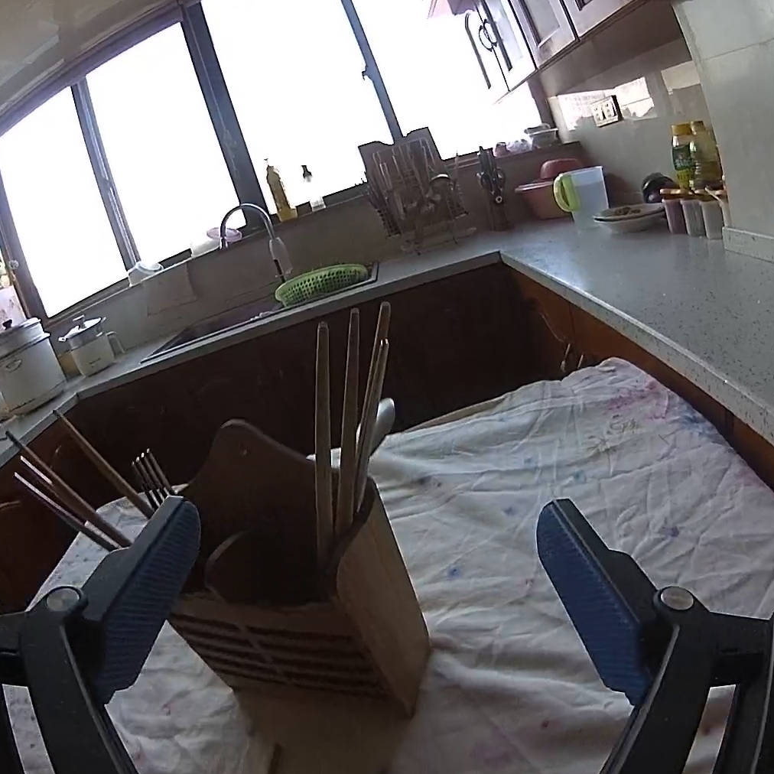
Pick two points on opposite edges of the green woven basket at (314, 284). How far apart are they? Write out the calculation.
True size: about 28.8 cm
Opposite edges: (276, 298), (365, 266)
Size in pixels = sqrt((365 - 276)^2 + (298 - 266)^2) = 95 px
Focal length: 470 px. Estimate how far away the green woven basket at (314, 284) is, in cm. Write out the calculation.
Distance = focal length * true size / size in pixels = 470 * 28.8 / 95 = 142.5 cm
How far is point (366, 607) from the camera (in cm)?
20.4
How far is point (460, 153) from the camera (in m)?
1.741
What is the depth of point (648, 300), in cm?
54.3
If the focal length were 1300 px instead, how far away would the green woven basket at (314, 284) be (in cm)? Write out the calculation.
Distance = focal length * true size / size in pixels = 1300 * 28.8 / 95 = 394.1 cm
